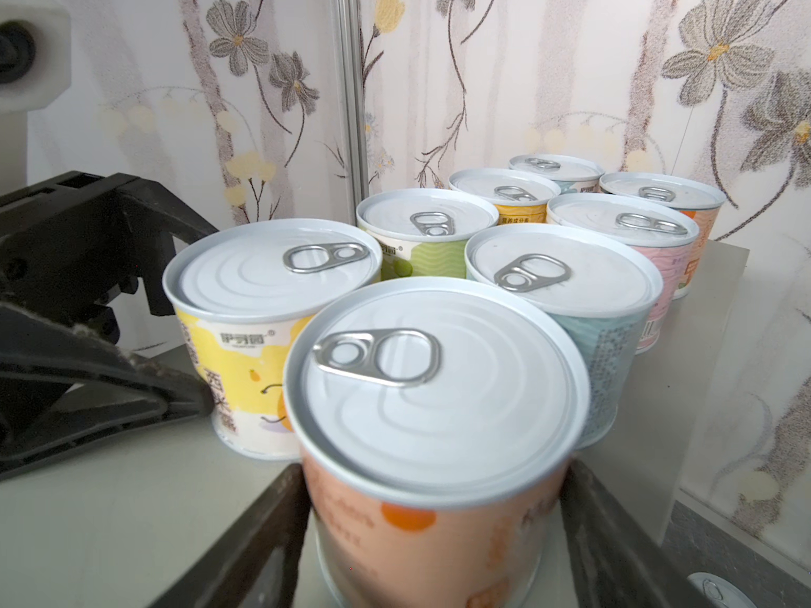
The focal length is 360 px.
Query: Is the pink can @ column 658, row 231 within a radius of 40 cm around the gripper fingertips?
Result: yes
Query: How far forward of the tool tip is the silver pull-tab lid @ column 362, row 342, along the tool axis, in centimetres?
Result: 1.7 cm
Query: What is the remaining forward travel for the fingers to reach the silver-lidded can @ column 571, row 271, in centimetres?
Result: 6.5 cm
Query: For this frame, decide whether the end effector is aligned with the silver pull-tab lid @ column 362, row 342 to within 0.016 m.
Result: no
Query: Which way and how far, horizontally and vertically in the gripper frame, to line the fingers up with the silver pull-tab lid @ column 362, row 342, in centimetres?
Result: left 1.8 cm, up 3.1 cm
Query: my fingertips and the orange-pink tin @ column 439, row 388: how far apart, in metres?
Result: 0.029 m
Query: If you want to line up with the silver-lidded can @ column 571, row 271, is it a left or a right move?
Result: right
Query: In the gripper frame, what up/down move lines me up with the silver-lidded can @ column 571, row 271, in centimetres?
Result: up 2.8 cm
